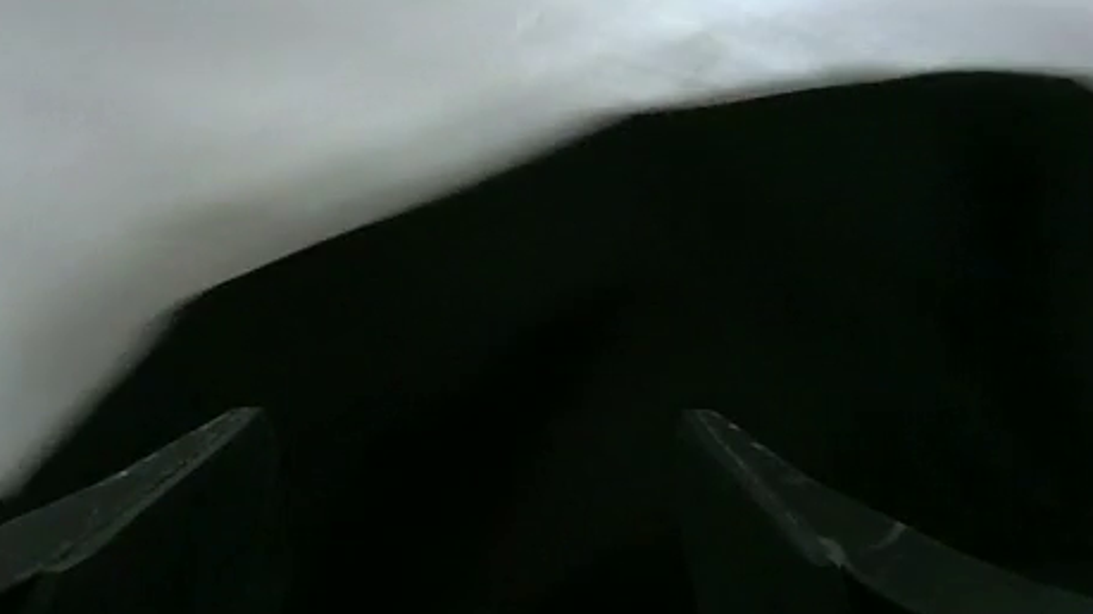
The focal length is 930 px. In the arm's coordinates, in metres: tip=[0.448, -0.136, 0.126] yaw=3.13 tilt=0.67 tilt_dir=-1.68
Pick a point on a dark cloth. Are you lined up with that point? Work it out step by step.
Dark cloth: at (898, 293)
Where the gripper would land, going straight down: (474, 315)
Gap right in the image: about 0.109 m
Gap up in the image: about 0.003 m
Image right, in the arm's axes = (cos(yaw), sin(yaw)) = (cos(3.13), sin(3.13)) = (-1.000, 0.012)
Image up, in the arm's axes = (-sin(yaw), cos(yaw)) = (-0.012, -1.000)
Move = gap right * image right + gap up * image up = 0.109 * (-1.000, 0.012) + 0.003 * (-0.012, -1.000) = (-0.109, -0.002) m
Target = tip + move = (0.448, -0.136) + (-0.109, -0.002) = (0.339, -0.138) m
Length of the move = sqrt((-0.109)^2 + (-0.002)^2) = 0.109 m
Lined up (within 0.02 m)? 0.109 >= 0.02, so no
